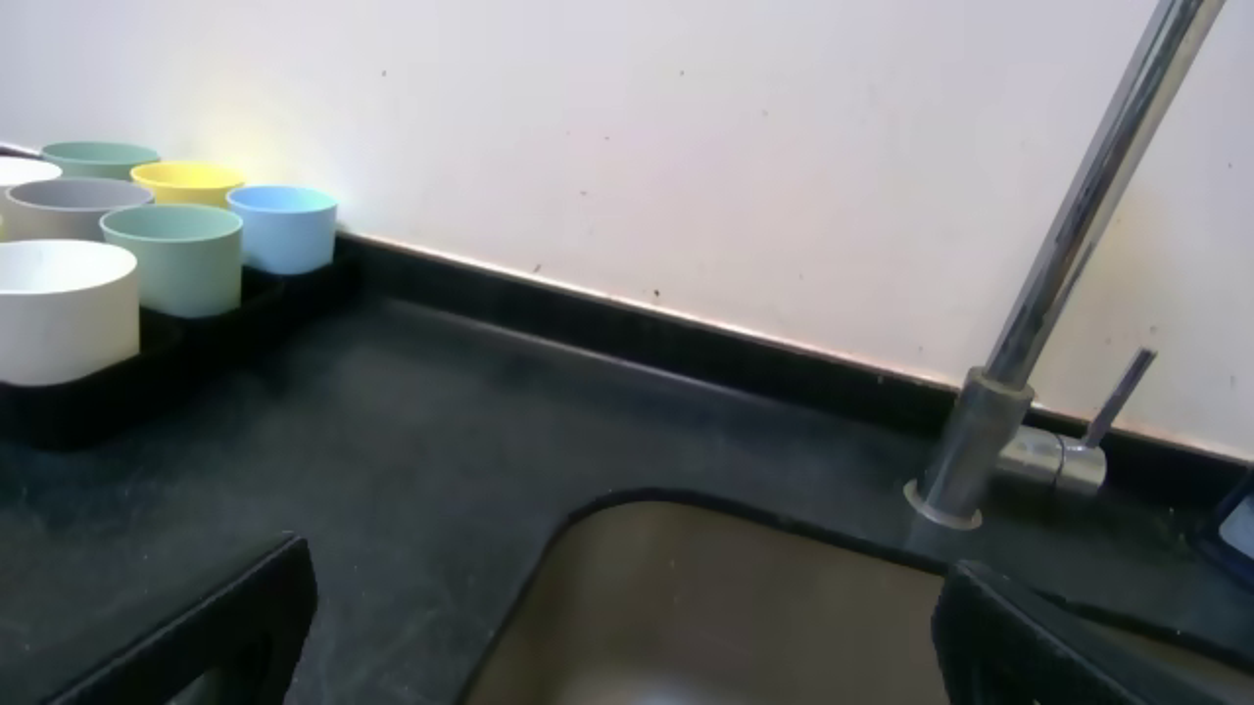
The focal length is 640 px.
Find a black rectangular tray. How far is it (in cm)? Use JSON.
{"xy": [59, 418], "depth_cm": 32.2}
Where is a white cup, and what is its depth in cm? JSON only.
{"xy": [67, 277], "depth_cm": 33.8}
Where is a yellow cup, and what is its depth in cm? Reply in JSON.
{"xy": [185, 183], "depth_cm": 50.6}
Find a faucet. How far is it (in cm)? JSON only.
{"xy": [990, 447], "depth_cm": 37.8}
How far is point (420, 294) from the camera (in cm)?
53.3
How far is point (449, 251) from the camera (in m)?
0.531
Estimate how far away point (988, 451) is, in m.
0.379
